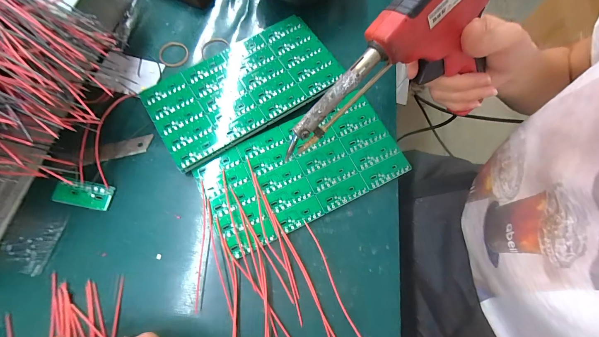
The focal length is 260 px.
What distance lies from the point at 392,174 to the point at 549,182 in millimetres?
118

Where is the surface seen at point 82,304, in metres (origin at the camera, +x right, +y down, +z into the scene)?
(-0.186, 0.117, 0.221)

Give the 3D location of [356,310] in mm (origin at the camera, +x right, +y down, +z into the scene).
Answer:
(49, 122, 222)

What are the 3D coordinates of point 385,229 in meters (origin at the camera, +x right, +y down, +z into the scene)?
(0.080, 0.057, 0.241)

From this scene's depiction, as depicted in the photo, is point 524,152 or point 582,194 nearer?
point 582,194

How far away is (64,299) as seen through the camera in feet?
0.725

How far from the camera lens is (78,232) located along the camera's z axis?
0.239m

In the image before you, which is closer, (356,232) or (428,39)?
(428,39)

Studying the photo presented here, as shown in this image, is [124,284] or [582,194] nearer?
[582,194]

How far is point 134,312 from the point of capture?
218 mm

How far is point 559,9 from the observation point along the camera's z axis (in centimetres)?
99.9

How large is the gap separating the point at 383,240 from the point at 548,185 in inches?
5.38

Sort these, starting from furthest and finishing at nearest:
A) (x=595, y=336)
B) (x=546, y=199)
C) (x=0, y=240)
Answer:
(x=0, y=240) → (x=546, y=199) → (x=595, y=336)

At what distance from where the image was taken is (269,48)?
28.5cm

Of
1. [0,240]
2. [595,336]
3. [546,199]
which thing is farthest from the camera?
[0,240]

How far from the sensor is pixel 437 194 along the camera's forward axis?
37.5 centimetres

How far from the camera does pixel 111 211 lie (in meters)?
0.244

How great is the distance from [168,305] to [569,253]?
308 mm

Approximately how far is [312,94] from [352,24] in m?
0.154

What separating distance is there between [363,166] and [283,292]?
0.137 metres

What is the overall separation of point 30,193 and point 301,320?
0.283m

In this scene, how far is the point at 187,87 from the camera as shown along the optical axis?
270 mm

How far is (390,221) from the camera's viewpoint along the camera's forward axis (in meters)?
0.243
